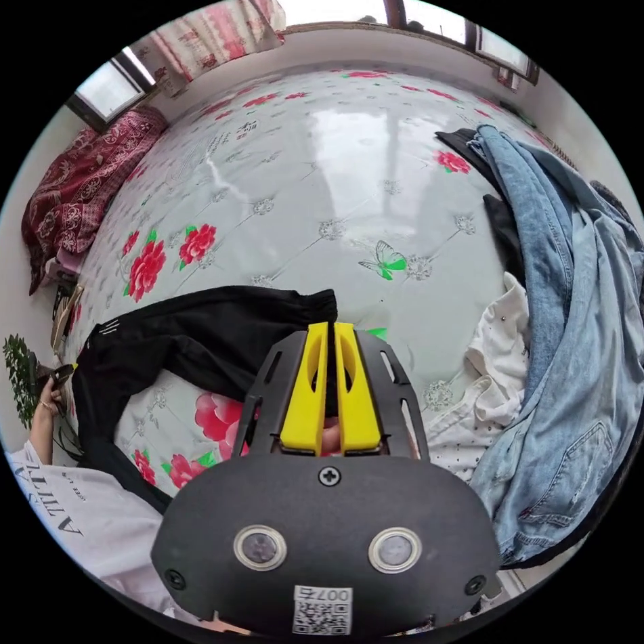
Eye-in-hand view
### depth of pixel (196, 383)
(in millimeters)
206 millimetres

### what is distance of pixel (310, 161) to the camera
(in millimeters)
258 millimetres

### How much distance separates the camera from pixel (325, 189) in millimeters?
239 millimetres

